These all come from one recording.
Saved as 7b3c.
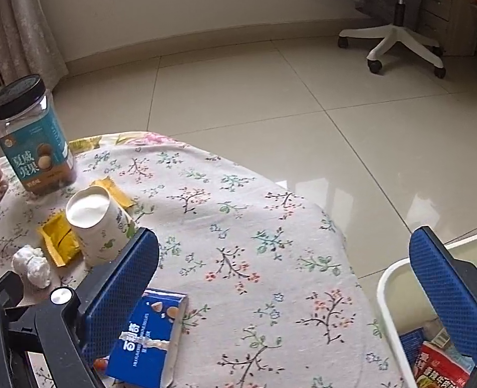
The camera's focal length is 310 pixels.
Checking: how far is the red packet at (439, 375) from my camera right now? It's about 322 mm away.
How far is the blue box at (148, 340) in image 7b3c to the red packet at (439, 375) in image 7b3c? Approximately 389 mm.
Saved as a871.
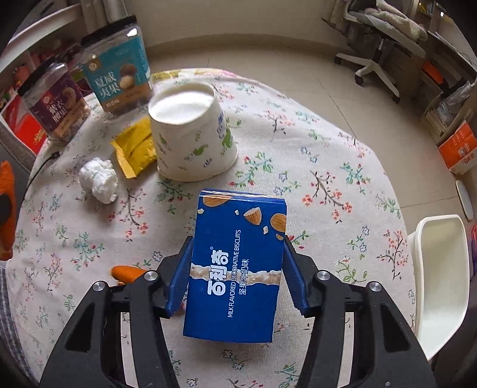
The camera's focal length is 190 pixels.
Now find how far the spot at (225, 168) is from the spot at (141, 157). approx 91 mm
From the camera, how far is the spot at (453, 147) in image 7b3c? Around 775 mm.
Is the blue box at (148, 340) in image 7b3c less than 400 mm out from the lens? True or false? true
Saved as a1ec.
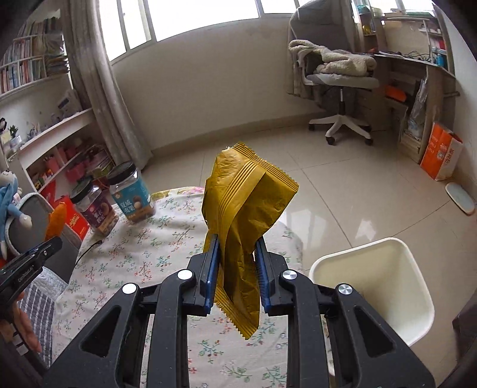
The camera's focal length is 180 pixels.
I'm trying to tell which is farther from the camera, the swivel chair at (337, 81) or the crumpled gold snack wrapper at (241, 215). I'd go with the swivel chair.
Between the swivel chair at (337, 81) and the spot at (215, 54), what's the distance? Estimated: 963 mm.
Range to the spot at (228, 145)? The spot at (228, 145) sits about 1471 mm away.
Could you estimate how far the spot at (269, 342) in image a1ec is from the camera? I'd say 197 mm.
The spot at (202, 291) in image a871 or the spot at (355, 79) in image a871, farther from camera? The spot at (355, 79) in image a871 sits farther back.
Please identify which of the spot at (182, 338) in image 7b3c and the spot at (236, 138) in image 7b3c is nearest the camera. That's the spot at (182, 338) in image 7b3c.
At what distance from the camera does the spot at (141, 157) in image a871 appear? Roughly 176 mm.
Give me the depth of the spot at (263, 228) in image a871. It's about 105 mm away.
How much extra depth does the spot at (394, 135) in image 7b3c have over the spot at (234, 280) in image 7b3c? About 540 mm further away.
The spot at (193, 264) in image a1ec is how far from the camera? 87 mm from the camera.
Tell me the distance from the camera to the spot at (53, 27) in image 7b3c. The depth is 1214 mm.
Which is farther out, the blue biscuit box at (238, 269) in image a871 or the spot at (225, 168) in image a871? The spot at (225, 168) in image a871.
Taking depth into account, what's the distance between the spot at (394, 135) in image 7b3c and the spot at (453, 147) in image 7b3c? Estimated: 200 mm.
